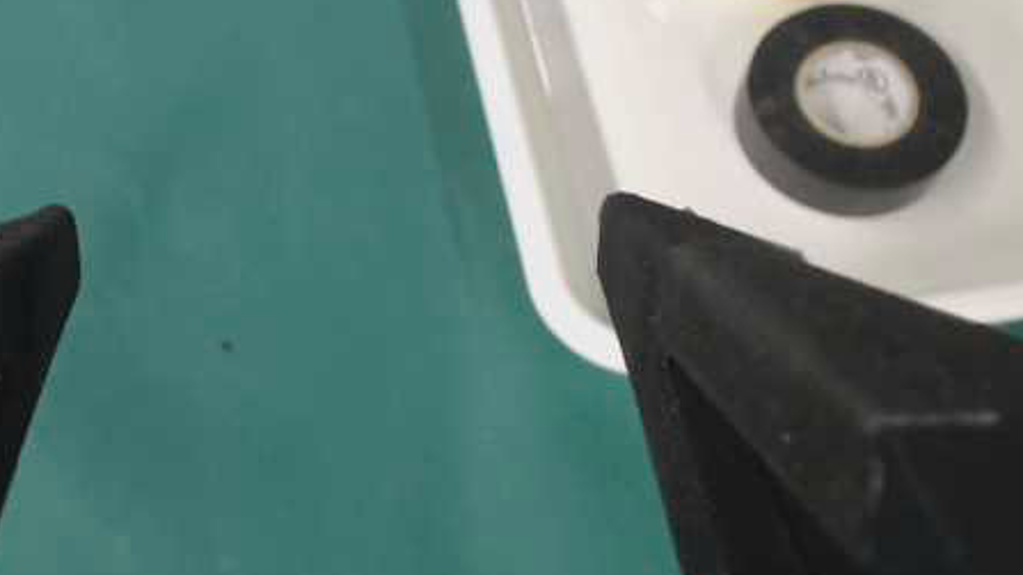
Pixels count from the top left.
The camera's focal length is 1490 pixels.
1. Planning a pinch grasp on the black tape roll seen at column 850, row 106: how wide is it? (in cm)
roughly 6.2 cm
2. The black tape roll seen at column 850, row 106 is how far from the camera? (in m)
roughly 0.454 m
